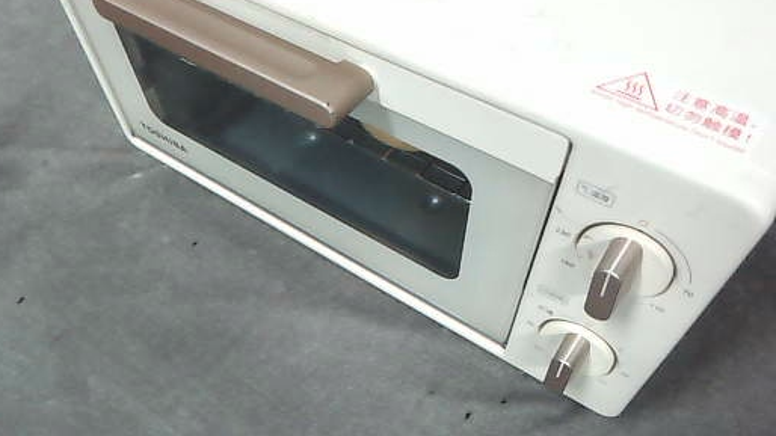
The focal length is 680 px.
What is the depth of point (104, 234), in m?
0.483
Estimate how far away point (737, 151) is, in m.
0.212
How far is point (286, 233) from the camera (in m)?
0.442
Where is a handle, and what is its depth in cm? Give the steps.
Pixel: (320, 89)
Edge pixels: (217, 74), (242, 22)
Size in the image = sqrt((242 - 217)^2 + (74 - 22)^2) = 58 px
True size: about 2.4 cm
Depth = focal length * true size / size in the image = 680 * 2.4 / 58 = 28.1 cm
